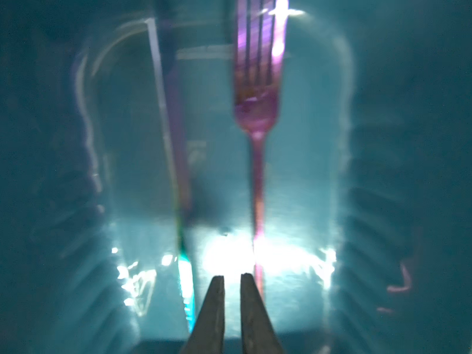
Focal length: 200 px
**Question:** Does the hand show up to the left of the fork at (257, 122) in the frame?
a. No
b. Yes
**Answer:** b.

**Question:** Pretend the robot grabs the fork at (257, 122) and brings it to the knife at (170, 159). Does the gripper carry it left or right in the frame?
a. left
b. right
**Answer:** a.

**Question:** Considering only vertical motion in the image, which direction moves the gripper away from the fork at (257, 122)?
a. down
b. up
**Answer:** a.

